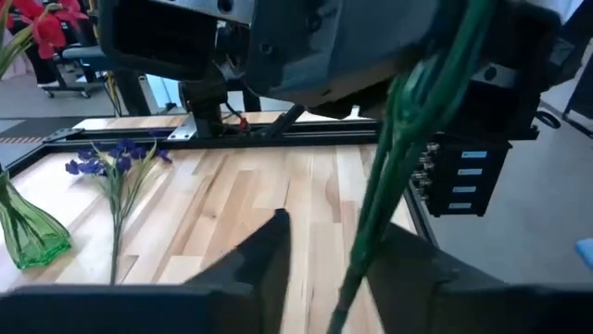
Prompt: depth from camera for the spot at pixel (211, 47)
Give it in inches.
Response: The spot at pixel (211, 47) is at a depth of 5.2 in.

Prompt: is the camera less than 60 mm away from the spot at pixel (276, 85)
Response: no

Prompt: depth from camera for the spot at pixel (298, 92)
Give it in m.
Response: From the lens, the spot at pixel (298, 92) is about 0.103 m away.

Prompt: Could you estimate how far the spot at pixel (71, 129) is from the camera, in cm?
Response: The distance from the camera to the spot at pixel (71, 129) is 70.1 cm.

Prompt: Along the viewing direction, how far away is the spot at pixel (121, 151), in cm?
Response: From where the picture was taken, the spot at pixel (121, 151) is about 57.9 cm away.

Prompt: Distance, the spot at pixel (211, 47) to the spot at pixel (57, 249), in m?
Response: A string stretched from the spot at pixel (211, 47) to the spot at pixel (57, 249) would measure 0.420 m.

